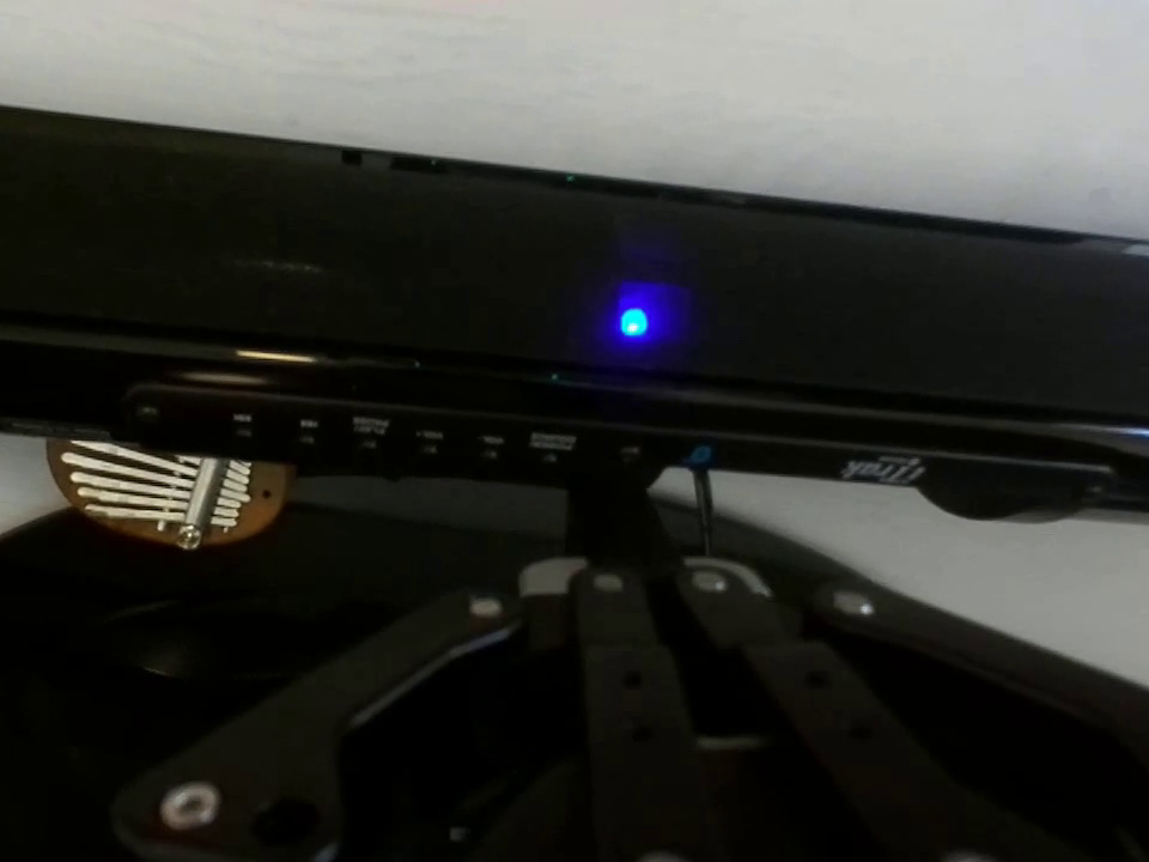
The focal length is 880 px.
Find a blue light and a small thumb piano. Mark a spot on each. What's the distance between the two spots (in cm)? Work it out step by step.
Blue light: pixel (632, 322), depth ≈ 18.9 cm
Small thumb piano: pixel (164, 498), depth ≈ 25.0 cm
Gap across the image ≈ 12.8 cm
Depth gap = 25.0 − 18.9 = 6.1 cm
Straight-line distance = √(gap across the image² + depth gap²) = √(12.8² + 6.1²) = 14.2 cm
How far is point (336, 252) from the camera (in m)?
0.19
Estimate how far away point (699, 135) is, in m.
0.24
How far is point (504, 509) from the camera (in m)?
0.29
